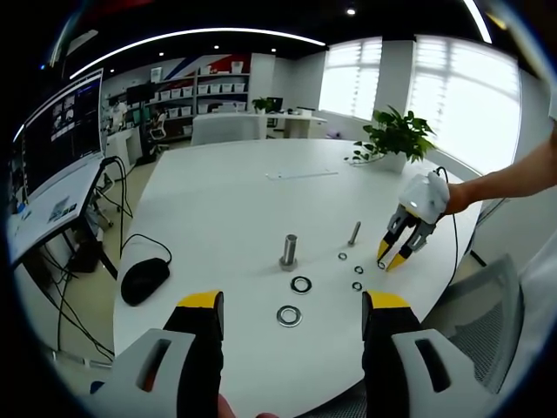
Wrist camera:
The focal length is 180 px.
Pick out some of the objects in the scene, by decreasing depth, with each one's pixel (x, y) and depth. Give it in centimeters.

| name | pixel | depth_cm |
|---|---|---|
| white storage bin | [237, 67] | 347.9 |
| white storage bin | [185, 111] | 344.7 |
| green potted plant | [261, 104] | 276.7 |
| green potted plant | [396, 139] | 78.2 |
| metal washer | [283, 322] | 23.3 |

